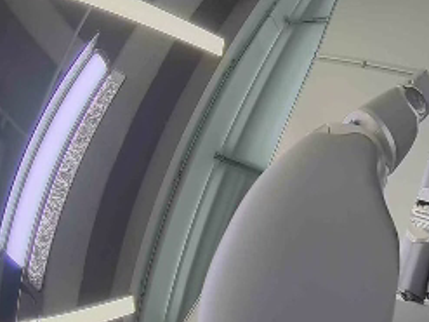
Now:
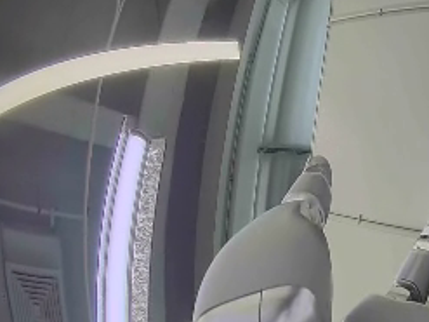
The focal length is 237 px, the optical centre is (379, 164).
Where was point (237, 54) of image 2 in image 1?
[220, 52]
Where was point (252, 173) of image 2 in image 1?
[203, 176]
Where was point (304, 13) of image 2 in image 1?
[294, 43]
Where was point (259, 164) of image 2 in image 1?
[212, 170]
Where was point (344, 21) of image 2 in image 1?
[329, 61]
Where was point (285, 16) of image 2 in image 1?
[276, 39]
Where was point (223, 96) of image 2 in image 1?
[196, 87]
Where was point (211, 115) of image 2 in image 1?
[179, 101]
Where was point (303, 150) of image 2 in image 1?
[258, 172]
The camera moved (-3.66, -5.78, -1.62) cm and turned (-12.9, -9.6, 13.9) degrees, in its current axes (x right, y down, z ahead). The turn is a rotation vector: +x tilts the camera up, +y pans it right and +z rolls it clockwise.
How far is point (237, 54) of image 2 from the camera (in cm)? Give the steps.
Same point in image 1: (220, 52)
Lens distortion: too large to triangulate
Estimated depth ≈ 124.4 cm
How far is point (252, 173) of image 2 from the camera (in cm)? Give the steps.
Same point in image 1: (203, 176)
Lens distortion: too large to triangulate
Estimated depth ≈ 165.1 cm
